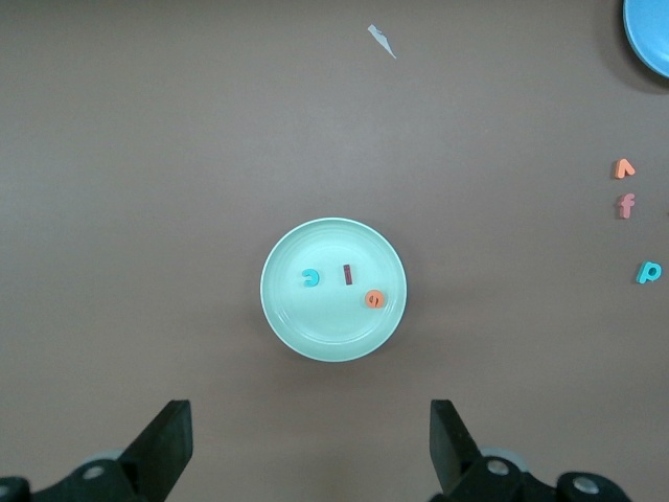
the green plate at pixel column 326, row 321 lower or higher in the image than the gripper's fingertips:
higher
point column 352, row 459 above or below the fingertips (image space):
below
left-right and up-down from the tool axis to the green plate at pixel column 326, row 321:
0.6 centimetres to the left; 6.5 centimetres down
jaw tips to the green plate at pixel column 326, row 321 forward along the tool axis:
39.9 centimetres
